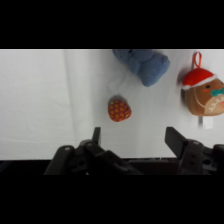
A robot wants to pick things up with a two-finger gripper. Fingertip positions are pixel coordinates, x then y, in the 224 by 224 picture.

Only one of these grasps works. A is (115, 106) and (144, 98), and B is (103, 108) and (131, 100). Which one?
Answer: B

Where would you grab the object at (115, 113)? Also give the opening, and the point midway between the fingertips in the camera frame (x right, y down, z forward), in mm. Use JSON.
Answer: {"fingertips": [[105, 109], [134, 107]], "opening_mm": 89, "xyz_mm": [22, -15, 363]}

